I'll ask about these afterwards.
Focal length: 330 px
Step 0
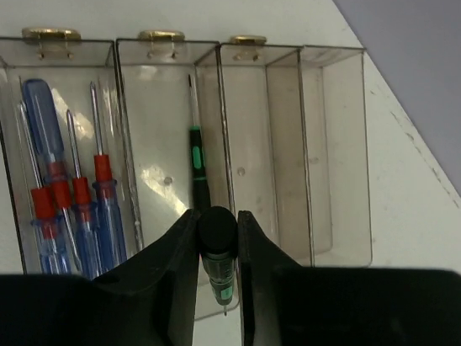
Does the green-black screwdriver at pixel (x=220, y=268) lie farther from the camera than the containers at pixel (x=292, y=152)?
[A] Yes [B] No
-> B
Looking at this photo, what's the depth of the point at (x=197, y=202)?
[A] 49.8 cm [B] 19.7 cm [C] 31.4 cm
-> C
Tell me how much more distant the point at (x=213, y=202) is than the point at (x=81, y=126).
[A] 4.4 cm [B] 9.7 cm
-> A
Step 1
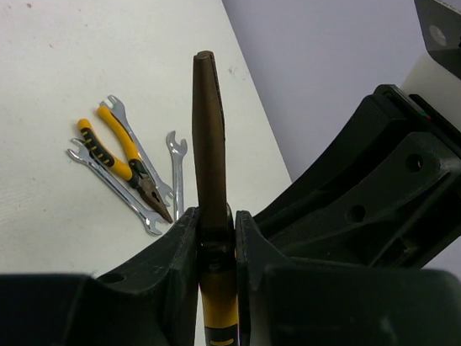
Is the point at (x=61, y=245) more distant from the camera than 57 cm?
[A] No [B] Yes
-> A
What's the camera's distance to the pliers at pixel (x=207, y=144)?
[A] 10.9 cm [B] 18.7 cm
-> A
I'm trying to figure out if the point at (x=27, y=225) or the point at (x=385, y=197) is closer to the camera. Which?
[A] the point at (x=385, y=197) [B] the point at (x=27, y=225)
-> A
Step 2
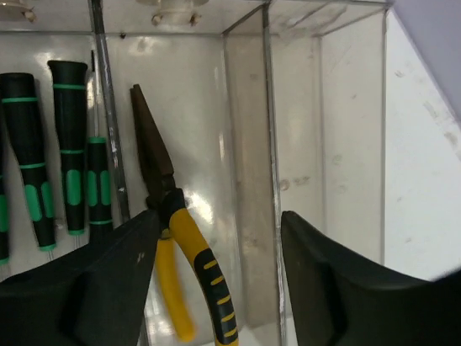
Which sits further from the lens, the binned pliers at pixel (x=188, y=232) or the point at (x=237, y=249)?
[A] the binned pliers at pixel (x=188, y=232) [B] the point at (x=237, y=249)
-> B
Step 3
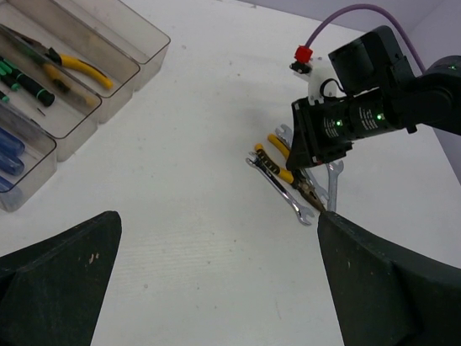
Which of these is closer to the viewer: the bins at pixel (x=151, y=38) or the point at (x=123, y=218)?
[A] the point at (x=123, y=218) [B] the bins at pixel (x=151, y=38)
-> A
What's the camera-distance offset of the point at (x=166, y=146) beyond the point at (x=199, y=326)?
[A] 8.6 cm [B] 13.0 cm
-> A
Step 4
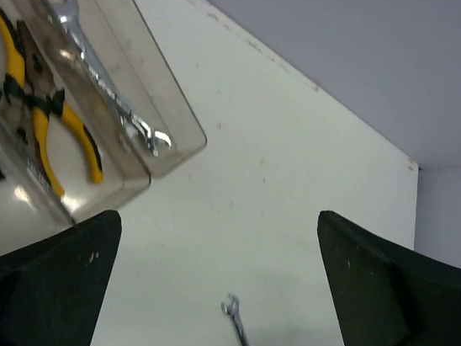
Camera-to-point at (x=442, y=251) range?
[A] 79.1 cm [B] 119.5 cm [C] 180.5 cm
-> A
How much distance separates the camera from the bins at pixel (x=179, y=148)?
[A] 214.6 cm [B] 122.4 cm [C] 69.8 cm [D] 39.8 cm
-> D
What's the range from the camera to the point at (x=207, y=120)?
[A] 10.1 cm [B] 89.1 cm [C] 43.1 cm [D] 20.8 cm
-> C
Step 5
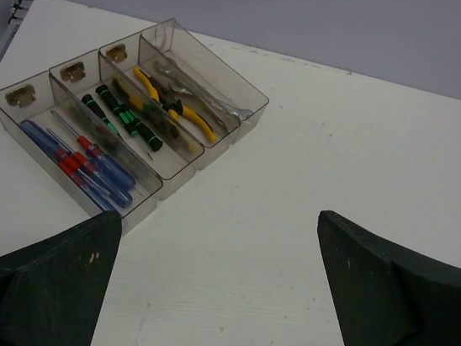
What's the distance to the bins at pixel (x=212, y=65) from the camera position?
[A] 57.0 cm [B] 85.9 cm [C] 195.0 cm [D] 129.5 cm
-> A
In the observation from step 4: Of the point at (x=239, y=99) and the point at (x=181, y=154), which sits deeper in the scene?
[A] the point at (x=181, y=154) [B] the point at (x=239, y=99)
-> B
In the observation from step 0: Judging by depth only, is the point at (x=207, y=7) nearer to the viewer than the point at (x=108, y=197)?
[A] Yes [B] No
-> B
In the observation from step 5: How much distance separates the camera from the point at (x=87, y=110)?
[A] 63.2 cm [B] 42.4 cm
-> B
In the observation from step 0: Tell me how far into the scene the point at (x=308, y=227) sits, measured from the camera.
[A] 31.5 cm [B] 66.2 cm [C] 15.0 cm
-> A
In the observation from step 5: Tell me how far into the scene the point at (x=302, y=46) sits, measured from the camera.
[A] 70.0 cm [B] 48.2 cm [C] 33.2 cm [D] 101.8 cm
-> A
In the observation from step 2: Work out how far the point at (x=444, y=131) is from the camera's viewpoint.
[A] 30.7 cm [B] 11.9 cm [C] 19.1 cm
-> A
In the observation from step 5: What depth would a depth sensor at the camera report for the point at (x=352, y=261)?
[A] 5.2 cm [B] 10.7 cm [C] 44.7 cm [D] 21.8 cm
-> B
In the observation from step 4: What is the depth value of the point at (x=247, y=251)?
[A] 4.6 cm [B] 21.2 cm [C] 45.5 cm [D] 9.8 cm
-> C
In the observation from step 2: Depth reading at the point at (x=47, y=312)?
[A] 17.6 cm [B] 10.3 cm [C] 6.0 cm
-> C
